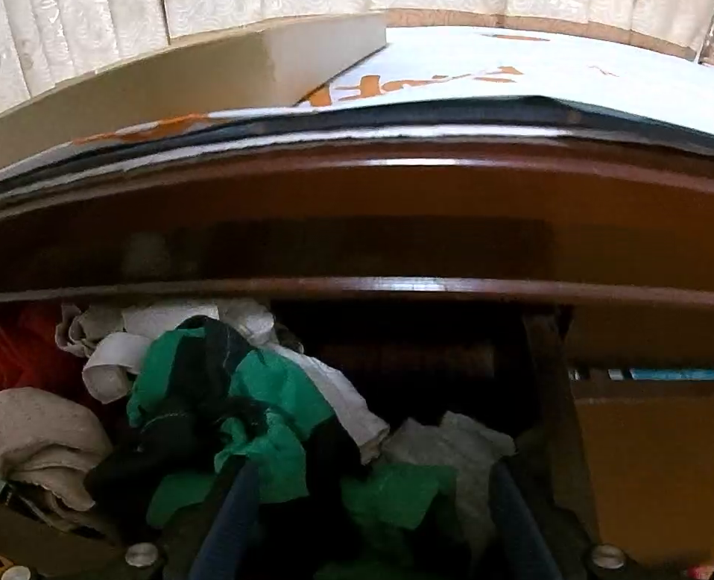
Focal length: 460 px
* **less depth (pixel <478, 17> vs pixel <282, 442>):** pixel <282, 442>
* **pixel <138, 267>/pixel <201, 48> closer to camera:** pixel <201, 48>
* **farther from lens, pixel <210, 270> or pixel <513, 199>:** pixel <210, 270>
